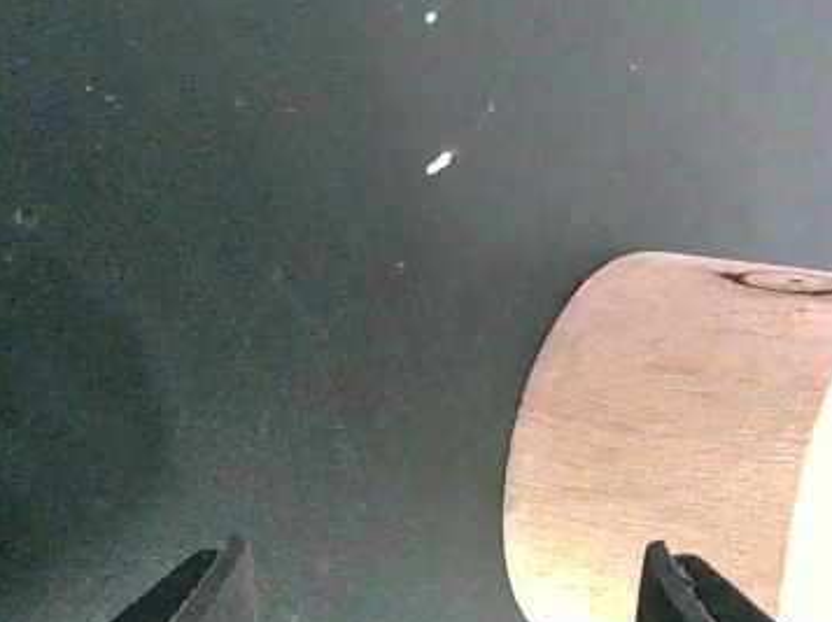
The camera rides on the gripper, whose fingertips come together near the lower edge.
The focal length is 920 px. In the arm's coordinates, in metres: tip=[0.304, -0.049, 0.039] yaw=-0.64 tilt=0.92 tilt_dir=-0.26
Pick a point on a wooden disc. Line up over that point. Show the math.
Wooden disc: at (716, 408)
Going straight down, the gripper lands at: (252, 521)
Gap right in the image ≈ 0.061 m
Gap up in the image ≈ 0.008 m
Image right, in the arm's axes = (cos(yaw), sin(yaw)) = (cos(-0.64), sin(-0.64)) = (0.802, -0.597)
Image up, in the arm's axes = (-sin(yaw), cos(yaw)) = (0.597, 0.802)
Move = gap right · image right + gap up · image up = 0.061 · (0.802, -0.597) + 0.008 · (0.597, 0.802) = (0.054, -0.030) m
Target = tip + move = (0.304, -0.049) + (0.054, -0.030) = (0.358, -0.079) m
Length of the move = √(0.054² + (-0.030)²) = 0.062 m
Lined up before moving (within 0.02 m)? 0.062 ≥ 0.02, so no
